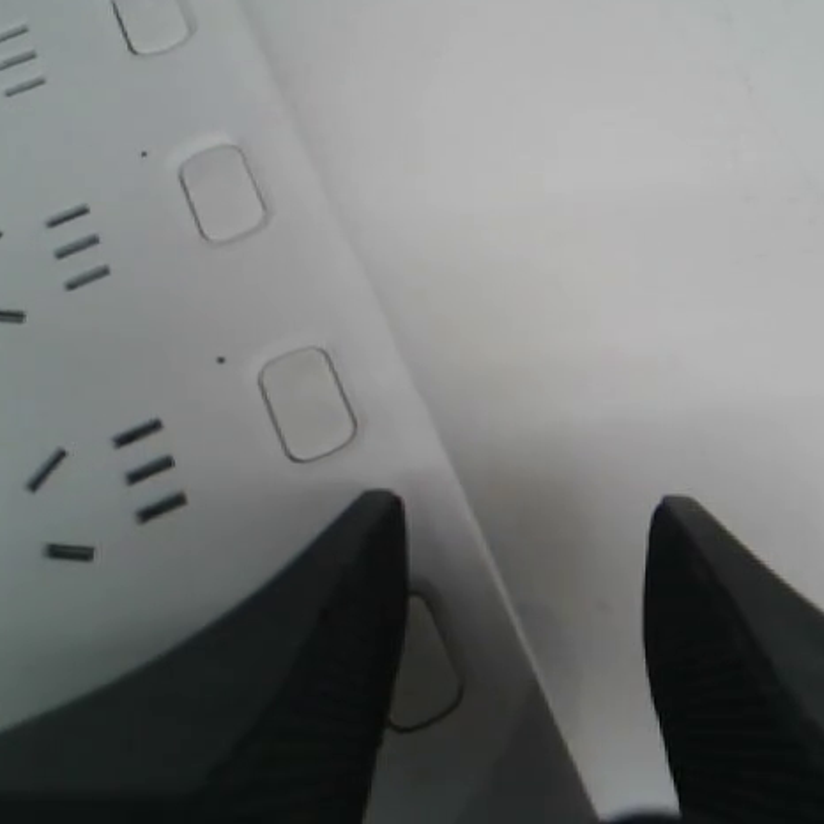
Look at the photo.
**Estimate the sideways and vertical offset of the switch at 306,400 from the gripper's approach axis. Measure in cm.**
It's 3.2 cm left and 2.3 cm up in the gripper's frame.

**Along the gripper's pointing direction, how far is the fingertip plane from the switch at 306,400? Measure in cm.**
1.9 cm along the approach axis.

